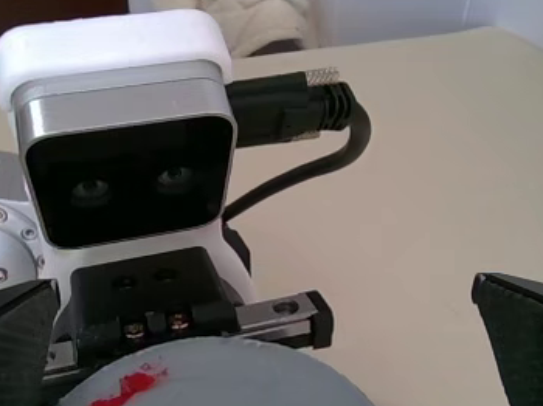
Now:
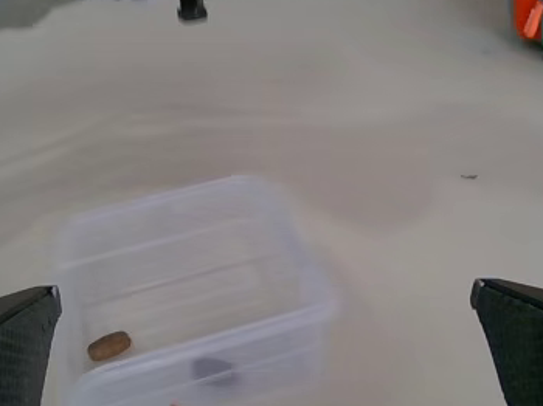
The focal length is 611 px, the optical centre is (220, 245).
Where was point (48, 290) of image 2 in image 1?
on the gripper
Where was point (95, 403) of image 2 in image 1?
out of view
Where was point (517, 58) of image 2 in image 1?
out of view
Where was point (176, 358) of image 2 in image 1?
out of view
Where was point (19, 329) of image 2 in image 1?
on the gripper
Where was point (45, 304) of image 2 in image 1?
on the gripper
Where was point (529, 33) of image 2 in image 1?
out of view
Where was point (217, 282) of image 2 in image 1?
out of view
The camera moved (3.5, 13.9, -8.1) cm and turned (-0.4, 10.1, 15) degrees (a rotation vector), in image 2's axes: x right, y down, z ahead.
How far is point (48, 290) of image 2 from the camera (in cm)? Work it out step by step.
Match in image 1: it moves with the camera, so can't triangulate
Estimated depth ≈ 10.2 cm
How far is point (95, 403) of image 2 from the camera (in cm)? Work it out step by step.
Match in image 1: out of view, so can't triangulate
Estimated depth ≈ 24.7 cm
